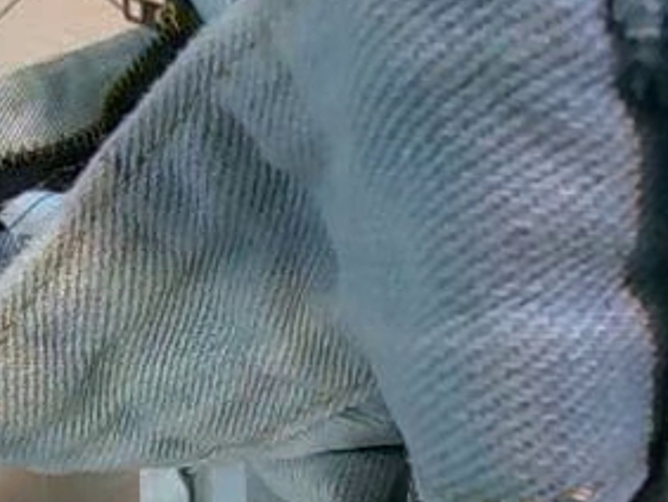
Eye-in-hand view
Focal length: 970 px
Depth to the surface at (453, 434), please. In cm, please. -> Roughly 6.0 centimeters from the viewpoint.
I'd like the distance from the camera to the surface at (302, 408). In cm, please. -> I'd estimate 9.7 centimeters.
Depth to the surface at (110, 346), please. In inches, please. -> That's 3.8 inches.
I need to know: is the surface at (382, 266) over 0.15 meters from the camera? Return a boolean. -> false
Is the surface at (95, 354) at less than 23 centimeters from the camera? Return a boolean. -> true
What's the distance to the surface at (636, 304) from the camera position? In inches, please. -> Close to 2.3 inches.
